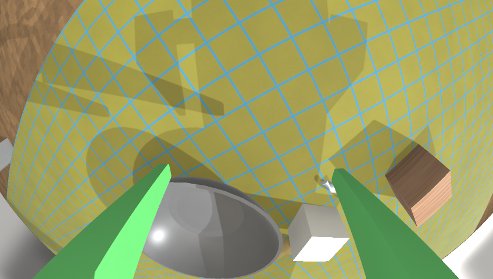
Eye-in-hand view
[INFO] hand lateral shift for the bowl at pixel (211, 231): Left: 3.9cm.
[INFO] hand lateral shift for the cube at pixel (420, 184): Right: 14.5cm.
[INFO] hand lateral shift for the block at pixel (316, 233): Right: 5.3cm.
